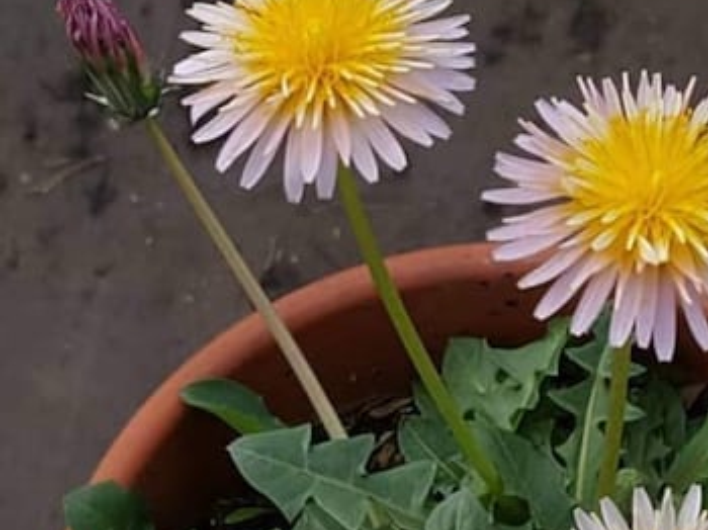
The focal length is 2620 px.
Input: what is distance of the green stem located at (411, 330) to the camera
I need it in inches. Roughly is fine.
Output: around 16 inches
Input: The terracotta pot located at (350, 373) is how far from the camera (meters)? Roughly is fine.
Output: around 0.47 meters
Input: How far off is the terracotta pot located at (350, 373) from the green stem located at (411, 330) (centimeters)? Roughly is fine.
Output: around 7 centimeters
